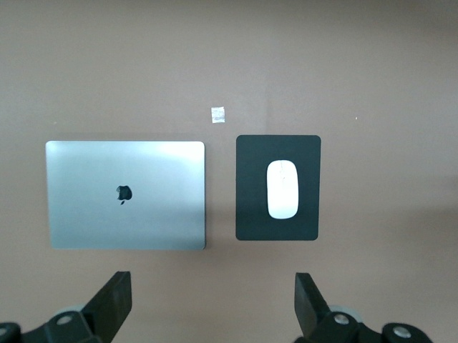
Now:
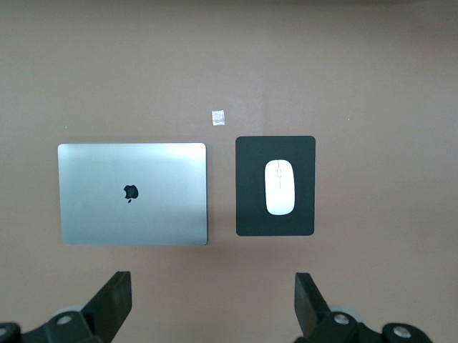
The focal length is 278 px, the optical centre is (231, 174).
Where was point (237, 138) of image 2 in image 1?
[238, 136]
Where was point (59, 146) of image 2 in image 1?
[47, 143]
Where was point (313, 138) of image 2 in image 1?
[319, 137]
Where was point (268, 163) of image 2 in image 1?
[270, 164]
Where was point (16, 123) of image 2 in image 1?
[0, 118]
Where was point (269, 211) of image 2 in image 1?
[271, 215]
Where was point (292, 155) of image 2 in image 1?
[296, 155]
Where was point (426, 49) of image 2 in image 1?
[439, 44]
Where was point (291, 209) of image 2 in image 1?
[294, 213]
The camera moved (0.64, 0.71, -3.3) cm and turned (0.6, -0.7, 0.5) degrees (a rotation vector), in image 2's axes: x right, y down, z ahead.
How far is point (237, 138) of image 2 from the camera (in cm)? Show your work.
In image 1: (238, 136)
Lens distortion: small
Without the rotation = (238, 136) rotated by (-0.6, 0.7, -0.5) degrees = (241, 139)
Disparity in x = 241 - 237 = 4 px, too small to triangulate
Depth by eye: about 56.4 cm
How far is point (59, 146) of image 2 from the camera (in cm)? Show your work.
In image 1: (47, 143)
Lens distortion: small
Without the rotation = (47, 143) rotated by (-0.6, 0.7, -0.5) degrees = (52, 148)
Disparity in x = 52 - 59 = -7 px, too small to triangulate
Depth by eye: about 56.1 cm
